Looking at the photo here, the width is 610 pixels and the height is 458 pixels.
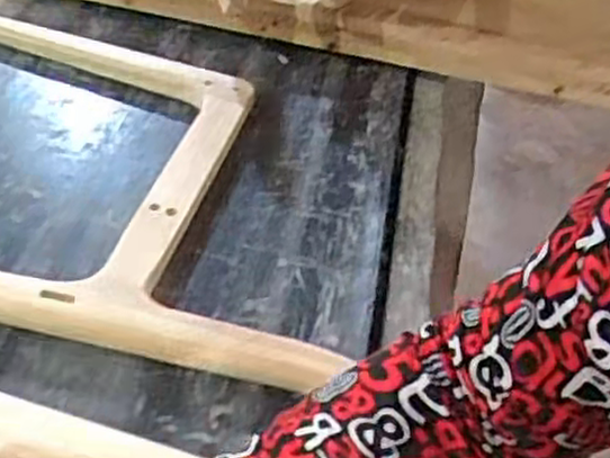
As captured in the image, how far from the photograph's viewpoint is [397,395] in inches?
16.29

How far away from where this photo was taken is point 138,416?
0.728m

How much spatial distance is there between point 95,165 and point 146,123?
113 mm

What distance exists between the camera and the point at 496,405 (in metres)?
0.398

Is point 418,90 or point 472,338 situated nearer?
point 472,338

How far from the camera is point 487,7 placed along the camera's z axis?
1.287 meters

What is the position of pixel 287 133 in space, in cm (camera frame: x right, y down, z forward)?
(-2.4, -12.5, 109.5)

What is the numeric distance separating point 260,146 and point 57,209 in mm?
279

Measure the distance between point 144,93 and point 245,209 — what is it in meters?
0.258

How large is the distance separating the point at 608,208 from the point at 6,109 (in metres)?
0.882

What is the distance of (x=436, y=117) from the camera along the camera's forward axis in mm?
1226

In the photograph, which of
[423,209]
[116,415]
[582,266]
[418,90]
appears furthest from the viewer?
[418,90]

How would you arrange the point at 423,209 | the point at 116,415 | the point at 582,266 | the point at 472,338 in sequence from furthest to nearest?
the point at 423,209 → the point at 116,415 → the point at 472,338 → the point at 582,266

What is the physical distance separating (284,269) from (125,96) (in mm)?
363

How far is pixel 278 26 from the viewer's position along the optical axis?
122.8 cm

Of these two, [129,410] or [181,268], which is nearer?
[129,410]

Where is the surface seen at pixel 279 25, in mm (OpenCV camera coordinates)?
(-37, -299, 1223)

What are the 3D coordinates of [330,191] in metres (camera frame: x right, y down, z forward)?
(0.029, -0.045, 1.016)

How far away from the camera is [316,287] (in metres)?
0.889

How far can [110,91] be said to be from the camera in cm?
110.1

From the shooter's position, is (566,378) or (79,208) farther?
(79,208)

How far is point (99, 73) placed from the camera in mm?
1107

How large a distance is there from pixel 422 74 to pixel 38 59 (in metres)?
0.567
